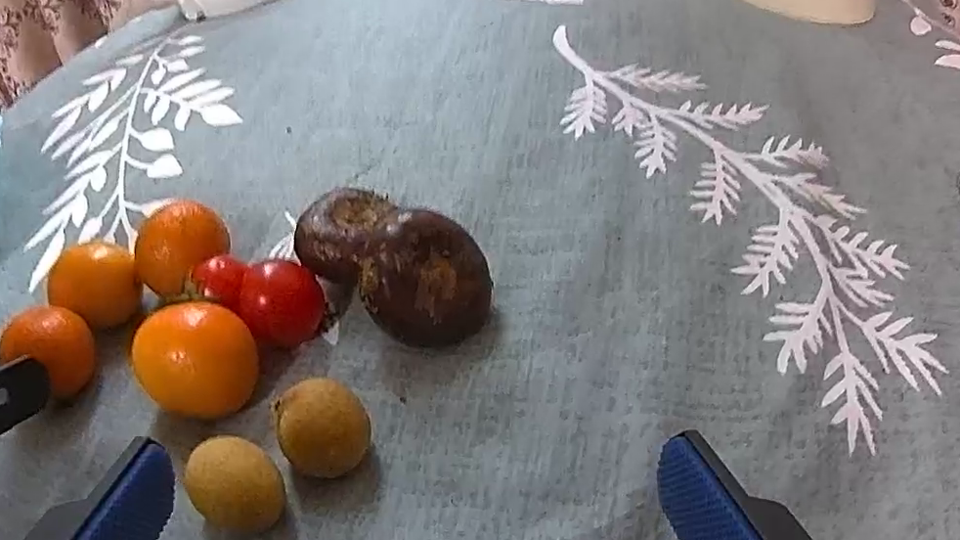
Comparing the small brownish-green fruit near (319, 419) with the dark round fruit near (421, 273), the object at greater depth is the dark round fruit.
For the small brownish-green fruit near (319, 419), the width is 2.5cm.
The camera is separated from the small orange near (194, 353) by 17.2cm.
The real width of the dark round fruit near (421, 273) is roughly 4.1cm.
